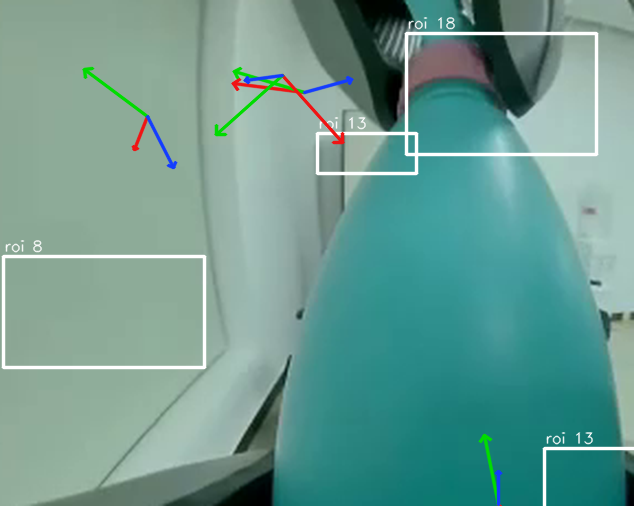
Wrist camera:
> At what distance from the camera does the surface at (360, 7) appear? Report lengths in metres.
0.1 metres
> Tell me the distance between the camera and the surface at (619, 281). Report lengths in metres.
2.0 metres
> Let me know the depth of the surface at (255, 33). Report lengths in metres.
1.9 metres
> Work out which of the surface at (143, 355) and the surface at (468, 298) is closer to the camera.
The surface at (468, 298)
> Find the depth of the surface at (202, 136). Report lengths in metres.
1.8 metres
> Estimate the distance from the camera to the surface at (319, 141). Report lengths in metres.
2.6 metres
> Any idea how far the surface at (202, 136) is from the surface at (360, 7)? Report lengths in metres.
1.9 metres
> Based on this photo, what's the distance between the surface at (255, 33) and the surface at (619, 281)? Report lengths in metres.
3.3 metres
